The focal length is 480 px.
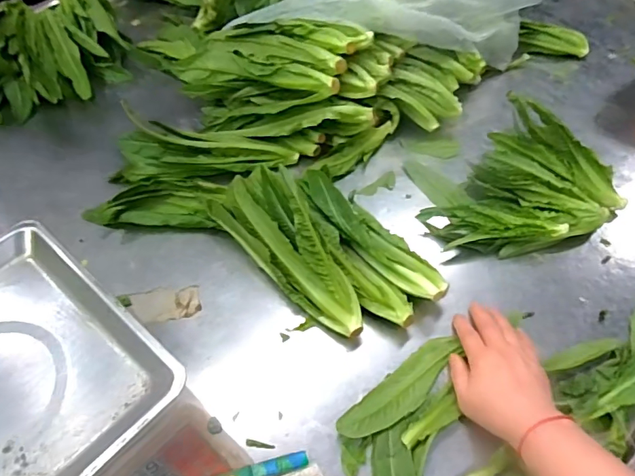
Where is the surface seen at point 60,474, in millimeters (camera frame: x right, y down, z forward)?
(-190, 176, 356)

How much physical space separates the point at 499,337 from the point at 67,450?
0.406 m

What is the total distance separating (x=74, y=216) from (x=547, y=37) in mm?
801

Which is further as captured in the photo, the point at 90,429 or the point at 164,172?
the point at 164,172

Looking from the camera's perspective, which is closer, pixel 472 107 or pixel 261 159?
pixel 261 159

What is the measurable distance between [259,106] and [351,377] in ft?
1.250

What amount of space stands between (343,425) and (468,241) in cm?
27.4

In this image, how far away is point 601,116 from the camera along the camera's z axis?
765 millimetres

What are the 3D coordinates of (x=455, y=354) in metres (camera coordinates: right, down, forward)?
(0.147, 0.124, 0.504)

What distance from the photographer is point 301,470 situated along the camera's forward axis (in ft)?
1.442

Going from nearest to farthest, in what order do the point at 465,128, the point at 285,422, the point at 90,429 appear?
the point at 90,429
the point at 285,422
the point at 465,128

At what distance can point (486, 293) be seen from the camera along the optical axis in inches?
22.33

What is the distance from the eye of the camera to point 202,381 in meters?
0.499

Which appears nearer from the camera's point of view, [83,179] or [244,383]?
[244,383]

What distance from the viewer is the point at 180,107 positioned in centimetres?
74.5

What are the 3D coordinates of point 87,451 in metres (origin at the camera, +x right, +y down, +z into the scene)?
(-0.175, 0.163, 0.367)

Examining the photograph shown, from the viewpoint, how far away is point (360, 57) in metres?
0.654

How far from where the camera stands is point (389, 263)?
0.531 m

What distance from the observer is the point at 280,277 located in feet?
1.783

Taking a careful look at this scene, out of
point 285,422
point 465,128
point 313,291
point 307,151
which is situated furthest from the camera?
point 465,128

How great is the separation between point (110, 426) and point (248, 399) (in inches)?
5.75

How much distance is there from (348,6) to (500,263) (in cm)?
38.5

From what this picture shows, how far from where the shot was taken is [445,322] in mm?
556
